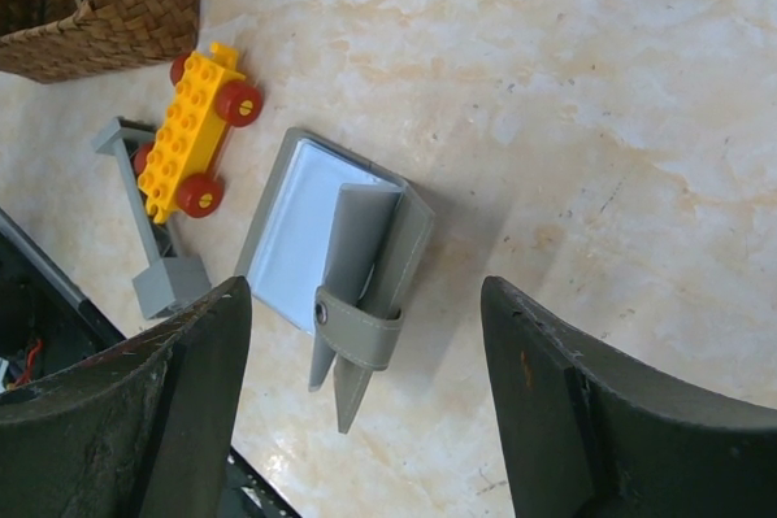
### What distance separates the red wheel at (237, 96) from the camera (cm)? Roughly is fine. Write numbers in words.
Thirty-three centimetres

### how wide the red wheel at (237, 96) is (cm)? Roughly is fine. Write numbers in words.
Three centimetres

